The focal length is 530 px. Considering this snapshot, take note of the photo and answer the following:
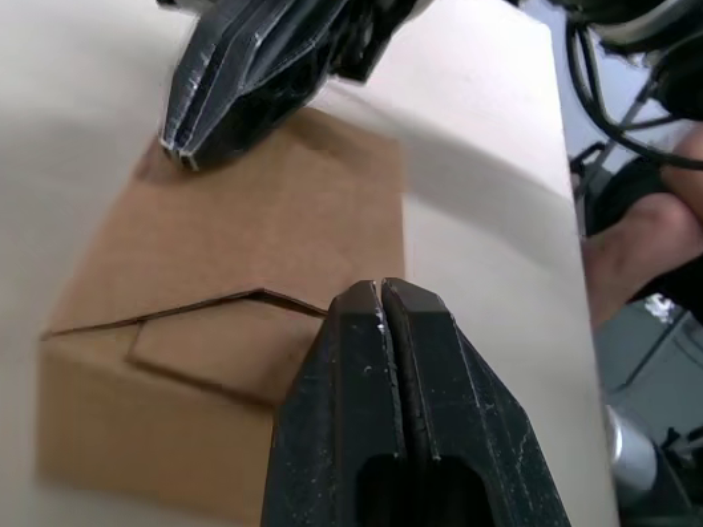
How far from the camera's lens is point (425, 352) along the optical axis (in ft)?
0.23

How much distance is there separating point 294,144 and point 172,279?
54mm

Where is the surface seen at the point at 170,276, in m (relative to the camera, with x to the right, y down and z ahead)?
(-0.033, 0.002, 0.095)

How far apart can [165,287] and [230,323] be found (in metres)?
0.01

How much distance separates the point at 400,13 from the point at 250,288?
3.65 inches

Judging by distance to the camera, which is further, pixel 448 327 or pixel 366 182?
pixel 366 182

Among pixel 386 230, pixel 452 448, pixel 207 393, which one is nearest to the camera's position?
pixel 452 448

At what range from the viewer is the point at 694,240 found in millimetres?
921

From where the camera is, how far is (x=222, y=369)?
8.8cm

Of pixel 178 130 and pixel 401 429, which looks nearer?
pixel 401 429

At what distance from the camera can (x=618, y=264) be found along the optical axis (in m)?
0.94

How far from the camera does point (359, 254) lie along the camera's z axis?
11.8cm

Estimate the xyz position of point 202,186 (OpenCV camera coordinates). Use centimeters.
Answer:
(-3.2, -1.7, 11.2)

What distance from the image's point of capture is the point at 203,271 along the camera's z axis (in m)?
0.10

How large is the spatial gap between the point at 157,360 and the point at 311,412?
0.04 metres

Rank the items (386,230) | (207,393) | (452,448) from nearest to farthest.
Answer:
1. (452,448)
2. (207,393)
3. (386,230)

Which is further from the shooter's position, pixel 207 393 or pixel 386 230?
pixel 386 230

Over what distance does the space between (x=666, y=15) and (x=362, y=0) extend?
171 mm

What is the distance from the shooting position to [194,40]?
11.7cm

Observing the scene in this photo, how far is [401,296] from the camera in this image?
0.08m

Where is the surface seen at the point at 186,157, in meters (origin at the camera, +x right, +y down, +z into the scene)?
(-0.035, -0.023, 0.110)

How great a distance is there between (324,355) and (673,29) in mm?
251

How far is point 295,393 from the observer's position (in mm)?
66
